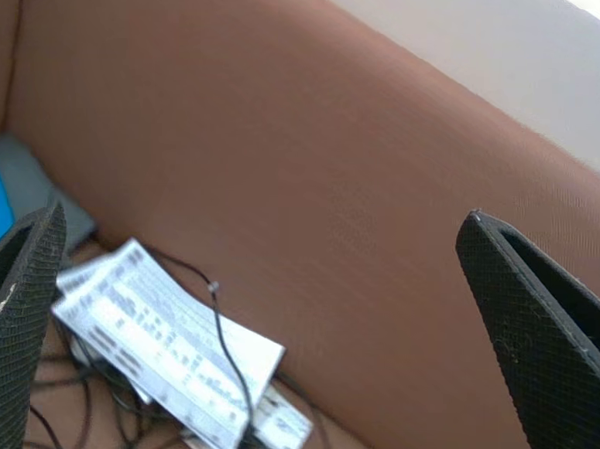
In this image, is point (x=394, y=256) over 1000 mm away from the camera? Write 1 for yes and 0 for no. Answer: 0
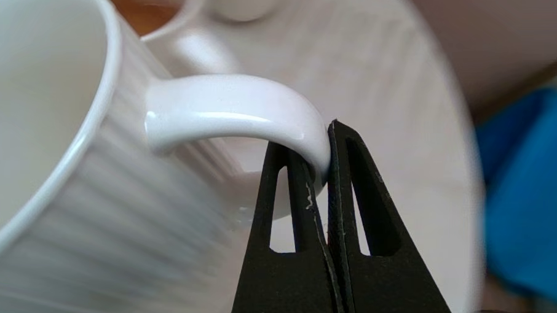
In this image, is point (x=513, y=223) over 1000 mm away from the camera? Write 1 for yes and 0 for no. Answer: 0
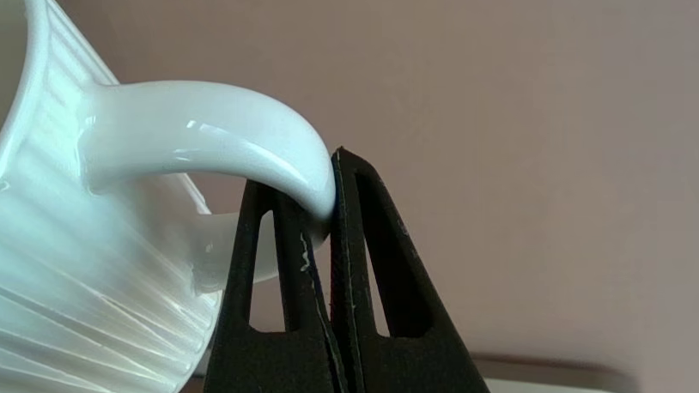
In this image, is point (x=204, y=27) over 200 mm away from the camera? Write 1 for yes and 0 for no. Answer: 1
